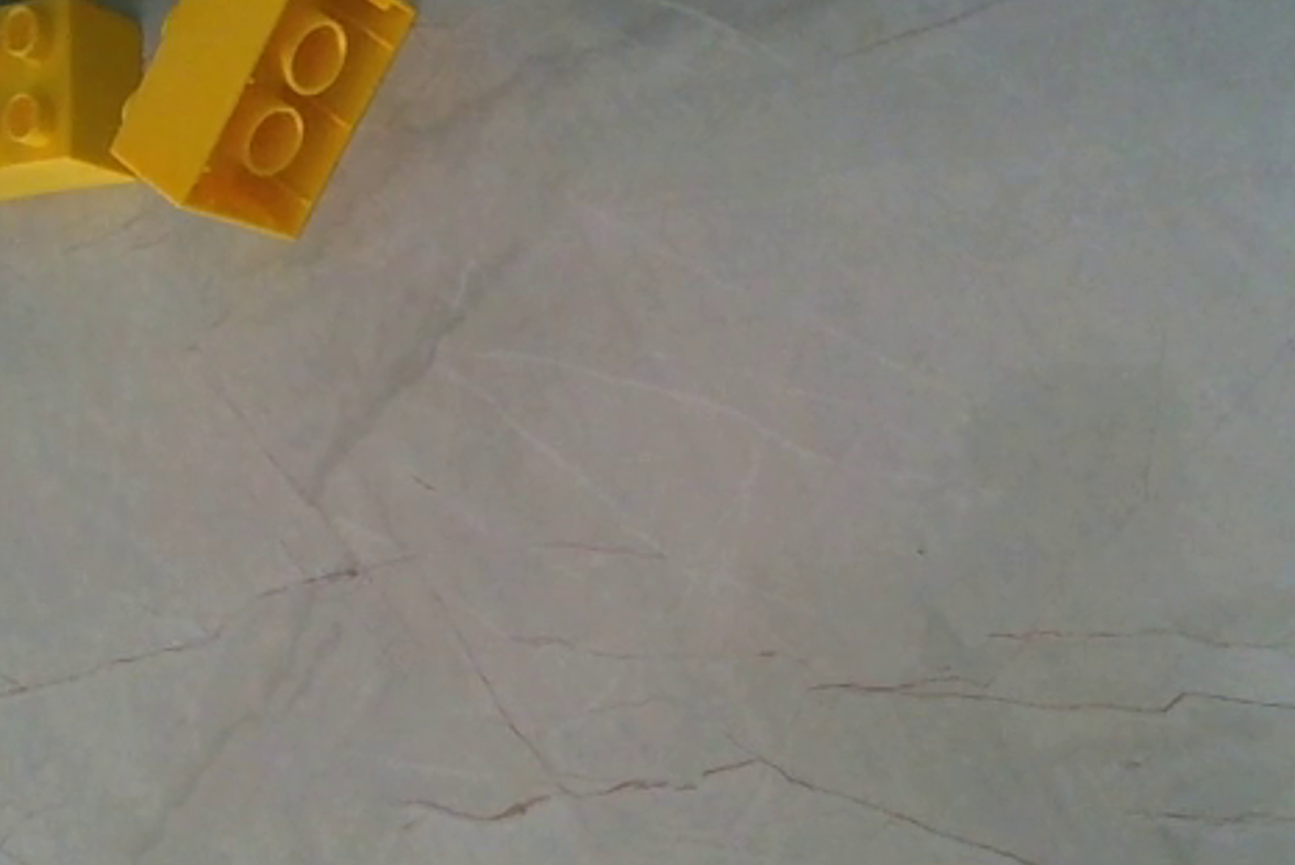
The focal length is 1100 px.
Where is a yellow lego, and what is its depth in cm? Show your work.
Location: (282, 37)
Endpoints: (167, 25), (353, 125)
Apparent span = sqrt((353 - 167)^2 + (125 - 25)^2) = 211 px
True span ≈ 3.5 cm
Depth = focal length * true span / apparent span = 1100 * 3.5 / 211 = 18.2 cm
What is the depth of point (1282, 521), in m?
0.14
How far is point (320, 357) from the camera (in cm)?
20.8
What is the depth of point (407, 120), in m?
0.20
